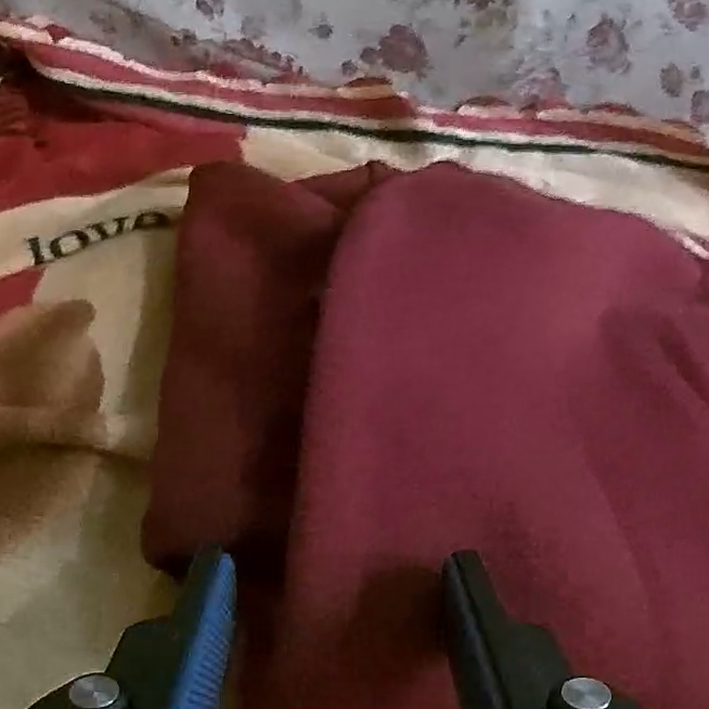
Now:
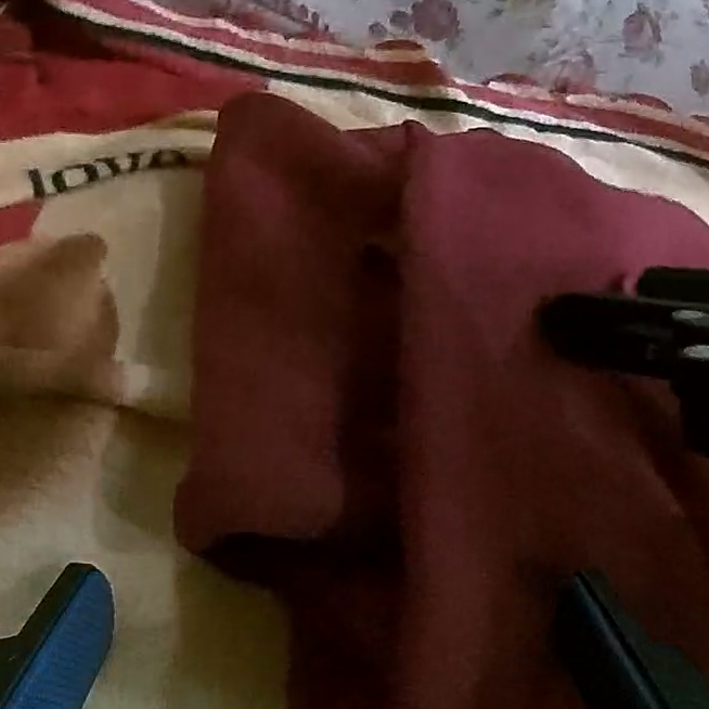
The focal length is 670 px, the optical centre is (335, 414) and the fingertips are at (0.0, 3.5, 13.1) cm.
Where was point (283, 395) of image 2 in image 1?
[226, 439]
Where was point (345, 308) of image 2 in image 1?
[290, 351]
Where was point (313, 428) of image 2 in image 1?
[249, 466]
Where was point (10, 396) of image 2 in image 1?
[14, 448]
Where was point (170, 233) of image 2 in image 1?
[151, 291]
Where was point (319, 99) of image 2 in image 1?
[293, 143]
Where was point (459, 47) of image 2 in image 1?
[428, 76]
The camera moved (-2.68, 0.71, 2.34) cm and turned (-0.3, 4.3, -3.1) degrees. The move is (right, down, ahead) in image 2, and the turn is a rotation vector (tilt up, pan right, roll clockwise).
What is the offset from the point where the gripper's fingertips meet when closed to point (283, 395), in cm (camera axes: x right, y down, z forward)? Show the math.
Same point in image 1: (226, 439)
Lens distortion: small
With the camera's turn undone = (226, 439) rotated by (0.3, -4.3, 3.1) degrees = (173, 428)
Parallax in x = 173 − 283 = -110 px
Pixels from centre = 173 − 335 = -162 px
Depth = (focal length × move right − pixels from centre × move ahead) ÷ parallax = (670 × (-2.68) − (-162) × 2.34) ÷ (-110) = (-1795.6 − (-379.08)) ÷ (-110) = -1416.52 ÷ (-110) = 12.9 cm
Right of the camera = (x − centre x) × depth ÷ focal length = (283 − 335) × 12.9 ÷ 670 = -1.0 cm
Down from the camera = (y − centre y) × depth ÷ focal length = (395 − 414) × 12.9 ÷ 670 = -0.4 cm
Offset = (right, down, depth) − fingertips = (-1.0, -0.4, 12.9) − (0.0, 3.5, 13.1) = (-1.0, -3.9, -0.2) cm
Between the fingers? no
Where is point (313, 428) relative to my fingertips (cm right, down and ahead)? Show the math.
Same point in image 1: (249, 466)
Lens distortion: small
With the camera's turn undone = (249, 466) rotated by (0.3, -4.3, 3.1) degrees = (195, 457)
Parallax in x = 195 − 313 = -118 px
Pixels from centre = 195 − 335 = -140 px
Depth = (focal length × move right − pixels from centre × move ahead) ÷ parallax = (670 × (-2.68) − (-140) × 2.34) ÷ (-118) = (-1795.6 − (-327.6)) ÷ (-118) = -1468 ÷ (-118) = 12.4 cm
Right of the camera = (x − centre x) × depth ÷ focal length = (313 − 335) × 12.4 ÷ 670 = -0.4 cm
Down from the camera = (y − centre y) × depth ÷ focal length = (428 − 414) × 12.4 ÷ 670 = 0.3 cm
Offset = (right, down, depth) − fingertips = (-0.4, 0.3, 12.4) − (0.0, 3.5, 13.1) = (-0.4, -3.2, -0.7) cm
Between the fingers? no
